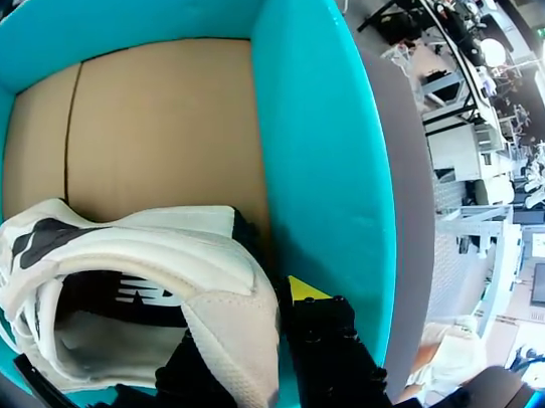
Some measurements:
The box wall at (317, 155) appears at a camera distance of 11.7 cm.
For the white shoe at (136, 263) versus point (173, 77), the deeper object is point (173, 77).
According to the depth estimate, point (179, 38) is 16.5 cm from the camera.
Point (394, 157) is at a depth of 27.0 cm.
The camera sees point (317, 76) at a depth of 10.2 cm.
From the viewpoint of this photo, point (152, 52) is 15.7 cm away.
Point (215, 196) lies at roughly 18.4 cm from the camera.
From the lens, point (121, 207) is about 15.6 cm away.
